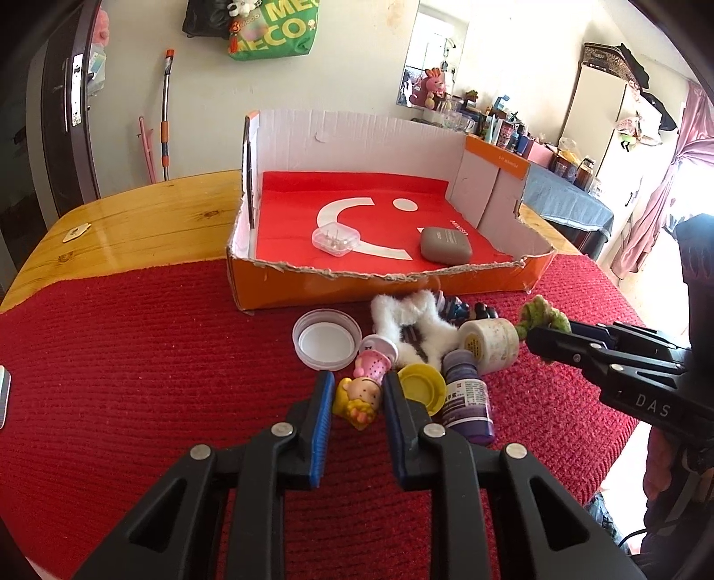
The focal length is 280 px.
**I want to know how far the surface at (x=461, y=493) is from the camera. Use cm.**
roughly 5.1 cm

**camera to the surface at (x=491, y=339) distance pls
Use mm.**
roughly 147 mm

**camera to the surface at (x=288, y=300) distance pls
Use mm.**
roughly 171 mm

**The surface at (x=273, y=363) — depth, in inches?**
roughly 6.1 in

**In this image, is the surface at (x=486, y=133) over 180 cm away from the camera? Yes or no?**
no

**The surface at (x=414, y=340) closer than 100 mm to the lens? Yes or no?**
no

